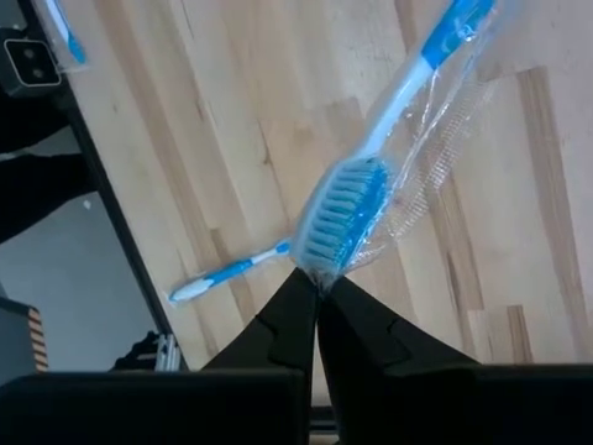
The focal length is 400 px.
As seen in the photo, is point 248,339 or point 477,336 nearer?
point 248,339

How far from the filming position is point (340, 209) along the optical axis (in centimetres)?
9.6

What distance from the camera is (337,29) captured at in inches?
12.26

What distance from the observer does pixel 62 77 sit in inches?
15.46

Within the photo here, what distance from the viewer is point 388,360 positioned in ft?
0.21

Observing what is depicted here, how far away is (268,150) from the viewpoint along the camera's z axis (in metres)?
0.36

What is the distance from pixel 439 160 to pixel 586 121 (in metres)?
0.10

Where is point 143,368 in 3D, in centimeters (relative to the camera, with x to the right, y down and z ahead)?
(-23.5, 22.5, 61.0)

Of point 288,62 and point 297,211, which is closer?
point 288,62

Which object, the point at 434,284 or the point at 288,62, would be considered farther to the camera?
the point at 434,284

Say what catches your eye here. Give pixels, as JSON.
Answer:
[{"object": "clear plastic wrapper", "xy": [419, 178]}]

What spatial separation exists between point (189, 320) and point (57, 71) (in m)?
0.29

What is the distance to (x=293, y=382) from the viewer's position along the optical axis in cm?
3.5

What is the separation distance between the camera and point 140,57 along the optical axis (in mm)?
368

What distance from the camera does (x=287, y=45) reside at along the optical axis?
1.071 feet

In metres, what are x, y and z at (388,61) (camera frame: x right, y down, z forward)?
(0.070, -0.123, 0.309)

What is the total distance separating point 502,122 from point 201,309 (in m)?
0.34

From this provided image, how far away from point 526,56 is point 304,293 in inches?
11.14
